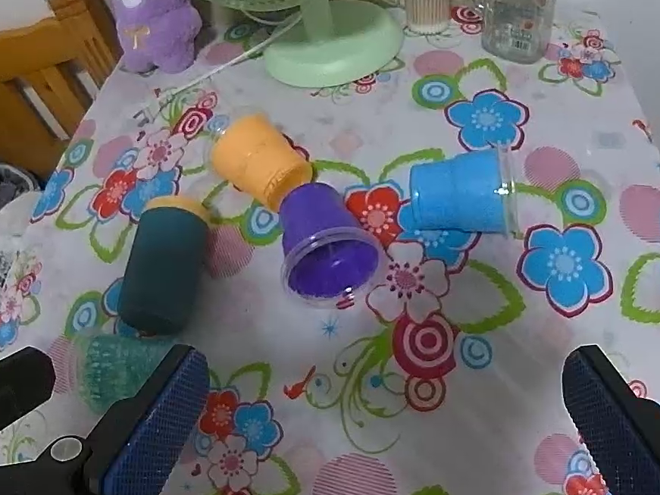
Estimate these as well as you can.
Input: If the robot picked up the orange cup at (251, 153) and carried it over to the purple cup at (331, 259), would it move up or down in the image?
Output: Down.
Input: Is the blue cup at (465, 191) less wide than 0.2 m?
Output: Yes.
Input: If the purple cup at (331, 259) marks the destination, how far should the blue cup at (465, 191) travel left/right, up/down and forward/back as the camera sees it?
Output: 0.101 m left, 0.052 m down, 0.020 m forward.
